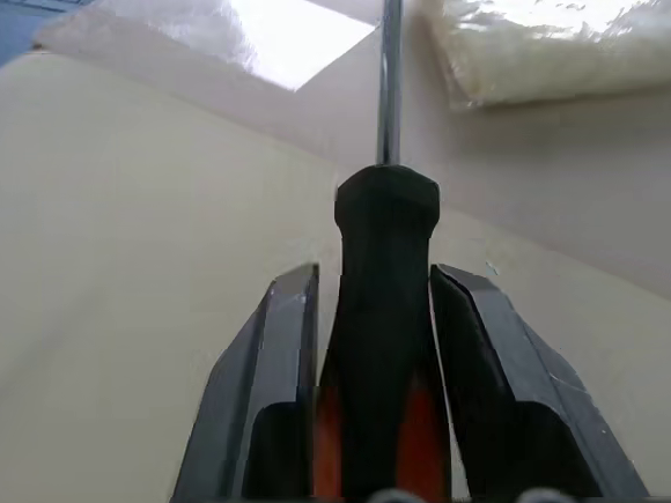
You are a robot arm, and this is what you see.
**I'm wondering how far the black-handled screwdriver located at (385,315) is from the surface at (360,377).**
1.2 cm

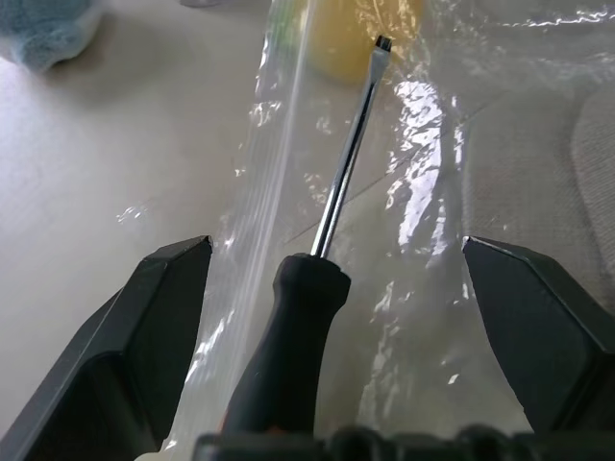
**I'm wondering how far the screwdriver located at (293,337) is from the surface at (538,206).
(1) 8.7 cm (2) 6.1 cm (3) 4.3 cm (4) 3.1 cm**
(1)

